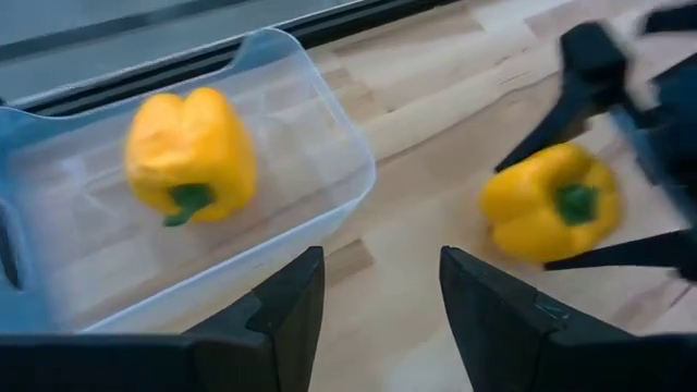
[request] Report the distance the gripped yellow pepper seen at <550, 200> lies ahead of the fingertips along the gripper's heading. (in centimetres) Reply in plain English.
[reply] The axial distance from the jaws to the gripped yellow pepper seen at <550, 200> is 11.1 centimetres.
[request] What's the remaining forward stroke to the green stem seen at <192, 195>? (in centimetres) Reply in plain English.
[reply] The green stem seen at <192, 195> lies ahead of the gripper tips, along the gripper axis, by 10.1 centimetres.
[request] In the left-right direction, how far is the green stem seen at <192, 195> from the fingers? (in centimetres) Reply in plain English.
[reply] The TCP must translate sideways to align with the green stem seen at <192, 195>, by 10.5 centimetres left.
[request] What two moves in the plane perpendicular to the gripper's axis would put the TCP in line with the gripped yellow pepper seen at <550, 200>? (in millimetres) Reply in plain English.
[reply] In gripper coordinates, pointing the fingers straight at the gripped yellow pepper seen at <550, 200> calls for a shift of 115 millimetres right and 21 millimetres down.
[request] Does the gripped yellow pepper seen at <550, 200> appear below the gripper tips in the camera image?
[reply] No.
